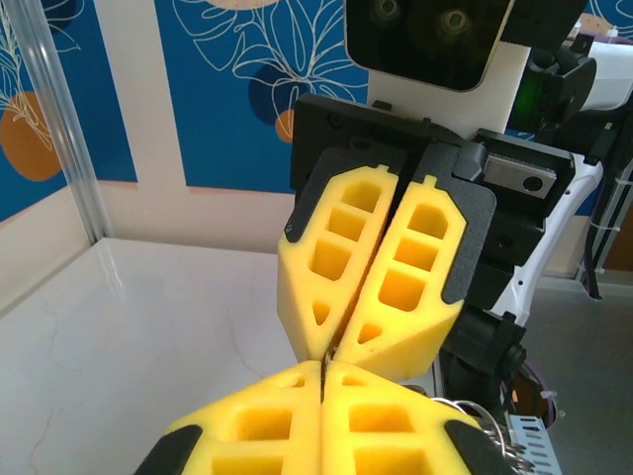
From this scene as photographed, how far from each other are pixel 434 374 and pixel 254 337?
0.896 feet

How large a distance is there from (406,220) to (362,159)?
27 mm

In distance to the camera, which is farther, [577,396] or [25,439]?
[577,396]

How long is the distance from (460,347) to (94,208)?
0.805 meters

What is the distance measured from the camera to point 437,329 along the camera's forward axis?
10.0 cm

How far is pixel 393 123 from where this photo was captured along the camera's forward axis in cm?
13.5

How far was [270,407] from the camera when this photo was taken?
0.072 metres

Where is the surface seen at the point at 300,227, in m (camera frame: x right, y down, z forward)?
(-0.005, -0.003, 0.114)

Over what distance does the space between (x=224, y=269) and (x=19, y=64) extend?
1.678ft

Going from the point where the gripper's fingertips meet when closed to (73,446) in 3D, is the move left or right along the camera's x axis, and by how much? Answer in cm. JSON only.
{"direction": "left", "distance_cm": 29.1}

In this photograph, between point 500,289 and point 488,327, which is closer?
point 500,289

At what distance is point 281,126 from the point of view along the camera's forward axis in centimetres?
71.0

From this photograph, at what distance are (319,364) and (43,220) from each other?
2.848ft

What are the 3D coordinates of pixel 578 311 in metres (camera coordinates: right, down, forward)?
(0.447, 0.127, 0.659)

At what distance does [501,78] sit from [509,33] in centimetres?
2.1

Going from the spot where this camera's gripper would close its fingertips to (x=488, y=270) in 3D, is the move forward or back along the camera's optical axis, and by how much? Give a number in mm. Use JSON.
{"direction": "forward", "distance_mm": 57}

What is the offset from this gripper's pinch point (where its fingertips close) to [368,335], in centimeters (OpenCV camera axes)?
(1.2, -0.9, 0.7)

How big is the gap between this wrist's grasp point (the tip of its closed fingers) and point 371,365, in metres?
0.013

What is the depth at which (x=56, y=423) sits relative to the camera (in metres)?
0.484

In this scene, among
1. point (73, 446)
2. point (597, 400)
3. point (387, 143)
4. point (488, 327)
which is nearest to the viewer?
point (387, 143)

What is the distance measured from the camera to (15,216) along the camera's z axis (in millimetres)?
703

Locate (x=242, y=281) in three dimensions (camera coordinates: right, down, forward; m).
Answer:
(-0.141, 0.084, 0.737)

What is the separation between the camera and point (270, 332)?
620 millimetres

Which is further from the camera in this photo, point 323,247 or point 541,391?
point 541,391

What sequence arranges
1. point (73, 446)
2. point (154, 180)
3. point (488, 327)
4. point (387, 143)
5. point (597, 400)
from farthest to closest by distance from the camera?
point (154, 180), point (597, 400), point (73, 446), point (488, 327), point (387, 143)

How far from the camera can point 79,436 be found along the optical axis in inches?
18.44

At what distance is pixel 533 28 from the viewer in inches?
3.96
